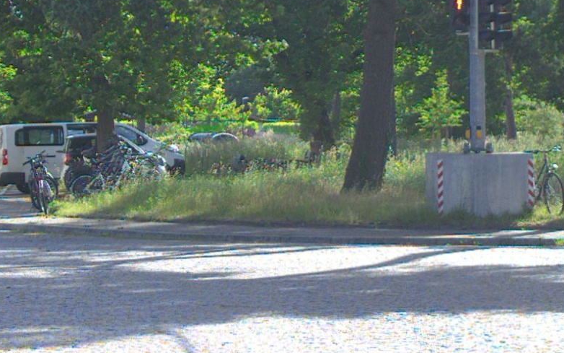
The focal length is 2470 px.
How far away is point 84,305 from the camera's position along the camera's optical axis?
21.1m

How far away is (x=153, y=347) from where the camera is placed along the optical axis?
678 inches

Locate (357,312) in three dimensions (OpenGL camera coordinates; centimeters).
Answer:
(63, -112, -2065)

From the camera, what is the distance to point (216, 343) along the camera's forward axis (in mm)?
17481

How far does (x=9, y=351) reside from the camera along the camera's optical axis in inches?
654

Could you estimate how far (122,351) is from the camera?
16839mm

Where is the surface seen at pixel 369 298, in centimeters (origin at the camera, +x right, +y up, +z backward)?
(79, -109, -2235)

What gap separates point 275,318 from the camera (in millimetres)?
19797

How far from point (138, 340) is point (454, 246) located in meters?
13.0

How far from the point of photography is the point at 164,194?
42.8m

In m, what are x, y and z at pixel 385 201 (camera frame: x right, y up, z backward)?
(1.57, -0.37, -37.66)

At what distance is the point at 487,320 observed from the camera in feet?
64.6

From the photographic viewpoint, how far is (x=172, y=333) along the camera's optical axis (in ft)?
60.5
